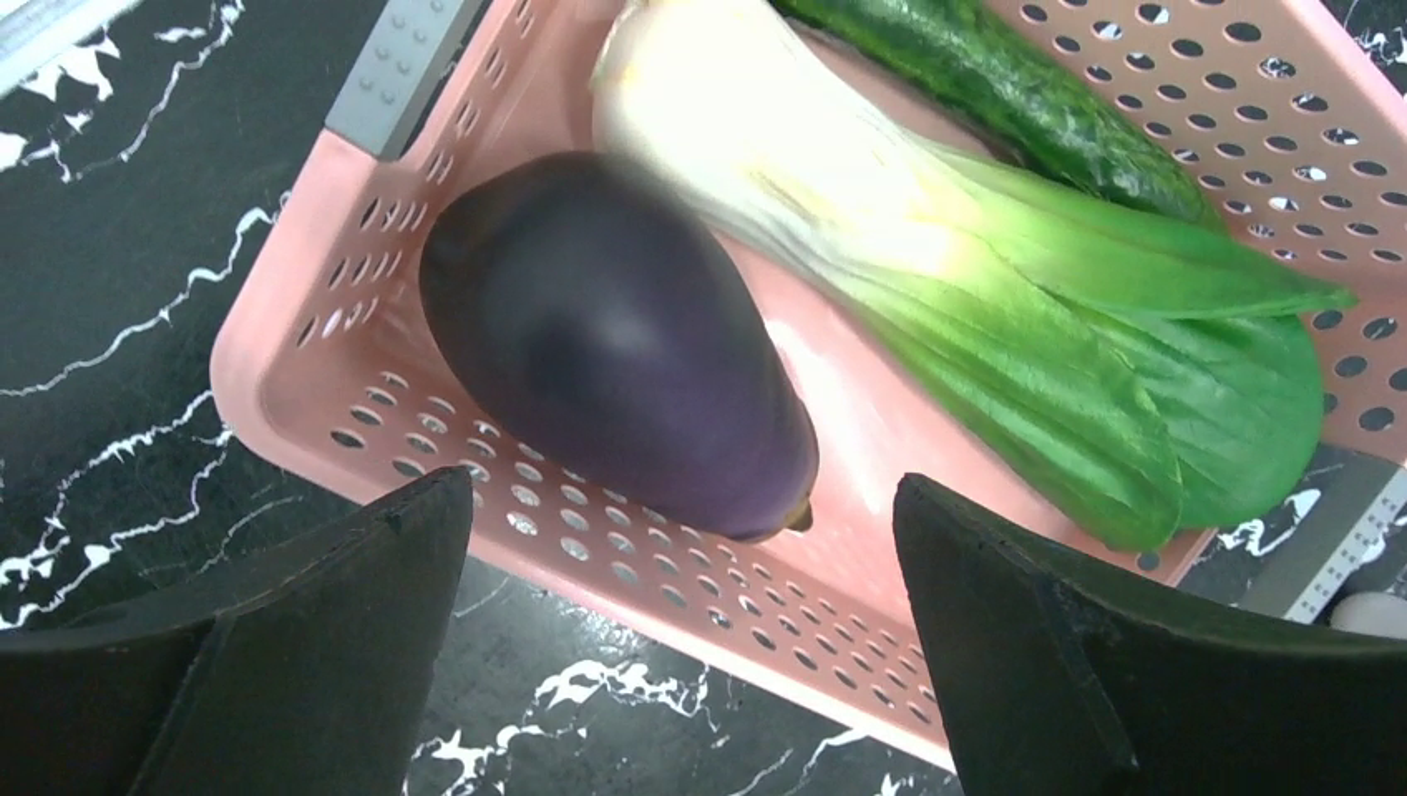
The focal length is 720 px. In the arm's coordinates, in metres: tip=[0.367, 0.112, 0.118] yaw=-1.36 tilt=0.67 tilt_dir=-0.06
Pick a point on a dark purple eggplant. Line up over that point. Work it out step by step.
Dark purple eggplant: pixel (598, 330)
Spot straight below the gripper: (656, 449)
Error right in the picture ≈ -0.014 m
Error up in the picture ≈ 0.031 m
Picture right, in the arm's axes = (cos(yaw), sin(yaw)) = (cos(-1.36), sin(-1.36)) = (0.209, -0.978)
Picture up, in the arm's axes = (-sin(yaw), cos(yaw)) = (0.978, 0.209)
Move = error right × picture right + error up × picture up = -0.014 × (0.209, -0.978) + 0.031 × (0.978, 0.209) = (0.027, 0.020) m
Target = tip + move = (0.367, 0.112) + (0.027, 0.020) = (0.394, 0.132) m
Length of the move = √(0.027² + 0.020²) = 0.034 m
Lined up to begin with (within 0.02 m)? 0.034 ≥ 0.02, so no
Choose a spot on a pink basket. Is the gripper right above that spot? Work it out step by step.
Pink basket: pixel (344, 402)
Spot straight below the gripper: (656, 449)
Error right in the picture ≈ -0.073 m
Error up in the picture ≈ 0.014 m
Picture right, in the arm's axes = (cos(yaw), sin(yaw)) = (cos(-1.36), sin(-1.36)) = (0.209, -0.978)
Picture up, in the arm's axes = (-sin(yaw), cos(yaw)) = (0.978, 0.209)
Move = error right × picture right + error up × picture up = -0.073 × (0.209, -0.978) + 0.014 × (0.978, 0.209) = (-0.002, 0.074) m
Target = tip + move = (0.367, 0.112) + (-0.002, 0.074) = (0.365, 0.186) m
Length of the move = √((-0.002)² + 0.074²) = 0.074 m
Lined up (within 0.02 m)? 0.074 ≥ 0.02, so no
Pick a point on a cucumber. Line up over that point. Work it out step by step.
Cucumber: pixel (949, 48)
Spot straight below the gripper: (656, 449)
Error right in the picture ≈ 0.095 m
Error up in the picture ≈ 0.105 m
Picture right, in the arm's axes = (cos(yaw), sin(yaw)) = (cos(-1.36), sin(-1.36)) = (0.209, -0.978)
Picture up, in the arm's axes = (-sin(yaw), cos(yaw)) = (0.978, 0.209)
Move = error right × picture right + error up × picture up = 0.095 × (0.209, -0.978) + 0.105 × (0.978, 0.209) = (0.123, -0.071) m
Target = tip + move = (0.367, 0.112) + (0.123, -0.071) = (0.490, 0.041) m
Length of the move = √(0.123² + (-0.071)²) = 0.142 m
Lined up to begin with (within 0.02 m)? 0.142 ≥ 0.02, so no
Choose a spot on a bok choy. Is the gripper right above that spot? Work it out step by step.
Bok choy: pixel (1082, 319)
Spot straight below the gripper: (656, 449)
Error right in the picture ≈ 0.117 m
Error up in the picture ≈ 0.030 m
Picture right, in the arm's axes = (cos(yaw), sin(yaw)) = (cos(-1.36), sin(-1.36)) = (0.209, -0.978)
Picture up, in the arm's axes = (-sin(yaw), cos(yaw)) = (0.978, 0.209)
Move = error right × picture right + error up × picture up = 0.117 × (0.209, -0.978) + 0.030 × (0.978, 0.209) = (0.054, -0.108) m
Target = tip + move = (0.367, 0.112) + (0.054, -0.108) = (0.421, 0.004) m
Length of the move = √(0.054² + (-0.108)²) = 0.121 m
Lined up (within 0.02 m)? 0.121 ≥ 0.02, so no
